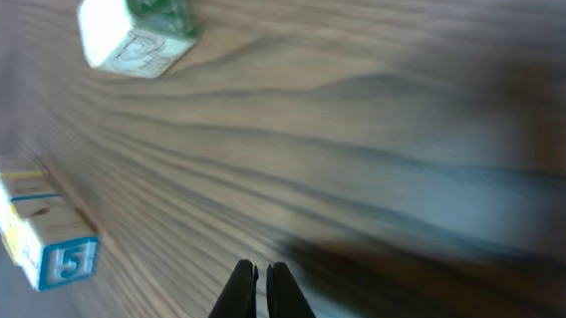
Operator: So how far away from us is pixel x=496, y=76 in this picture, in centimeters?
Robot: about 7.4 cm
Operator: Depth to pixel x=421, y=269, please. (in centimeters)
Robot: about 8.5 cm
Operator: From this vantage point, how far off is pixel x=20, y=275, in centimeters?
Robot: about 28.0 cm
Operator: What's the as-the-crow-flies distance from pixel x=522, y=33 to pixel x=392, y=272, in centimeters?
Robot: about 6.5 cm
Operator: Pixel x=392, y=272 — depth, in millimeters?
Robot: about 89 mm
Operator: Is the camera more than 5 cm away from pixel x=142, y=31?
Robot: yes
